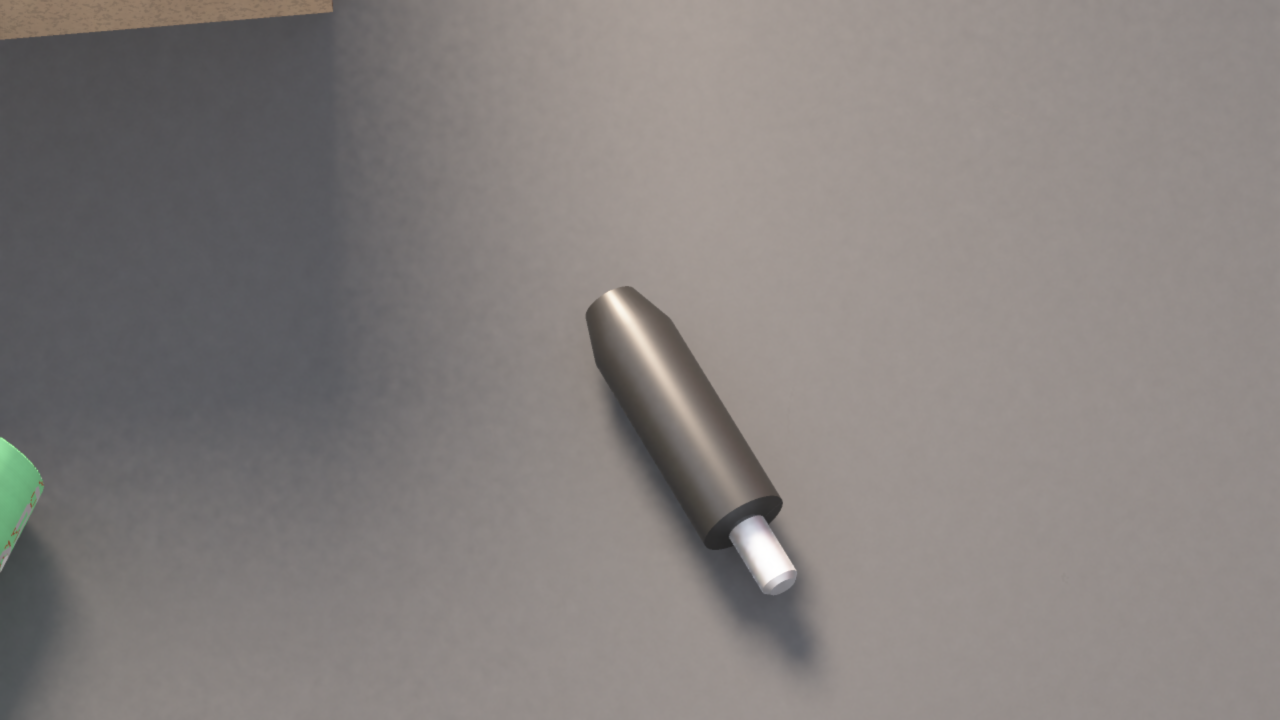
the plug located at <688, 433> camera distance: 623 mm.
distance camera to the surface at <29, 469>: 618 mm.
the surface at <641, 313> depth: 632 mm.
